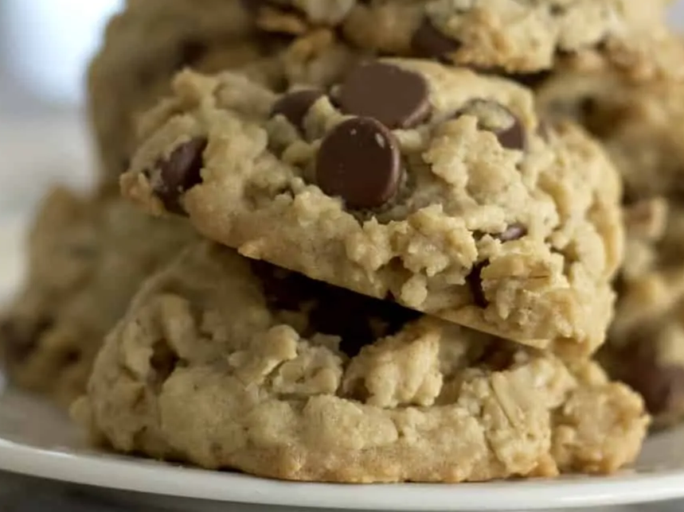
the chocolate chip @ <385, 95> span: 0.011m
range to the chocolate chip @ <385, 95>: 0.205m
